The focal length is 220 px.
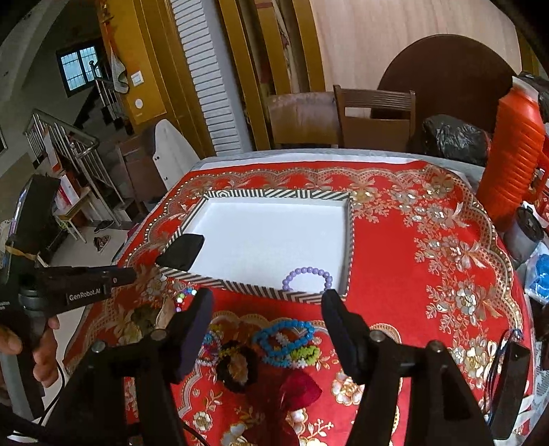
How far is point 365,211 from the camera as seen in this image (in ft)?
1.383

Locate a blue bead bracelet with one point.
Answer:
[284, 338]

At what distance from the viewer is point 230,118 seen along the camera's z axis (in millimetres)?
1135

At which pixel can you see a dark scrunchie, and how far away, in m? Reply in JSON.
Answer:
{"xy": [236, 366], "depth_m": 0.236}

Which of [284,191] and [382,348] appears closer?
[382,348]

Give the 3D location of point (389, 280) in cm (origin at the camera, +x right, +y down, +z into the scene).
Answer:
(18.0, 8.7, 29.6)

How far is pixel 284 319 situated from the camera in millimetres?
283

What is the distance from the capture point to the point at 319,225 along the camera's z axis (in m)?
0.406

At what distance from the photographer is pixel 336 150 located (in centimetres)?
65.1

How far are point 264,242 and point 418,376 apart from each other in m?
0.355

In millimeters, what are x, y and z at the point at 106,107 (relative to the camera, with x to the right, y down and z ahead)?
(-2807, -2046, 2468)

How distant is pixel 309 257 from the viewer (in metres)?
0.353

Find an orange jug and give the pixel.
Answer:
(512, 163)

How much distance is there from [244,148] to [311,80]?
59.8cm

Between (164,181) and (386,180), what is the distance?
1048 mm

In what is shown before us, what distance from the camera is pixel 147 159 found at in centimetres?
101.6

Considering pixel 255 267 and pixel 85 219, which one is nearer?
pixel 255 267

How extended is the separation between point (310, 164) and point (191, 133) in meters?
0.913

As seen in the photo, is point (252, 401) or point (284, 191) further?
point (284, 191)

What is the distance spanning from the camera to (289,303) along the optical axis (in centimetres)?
30.1
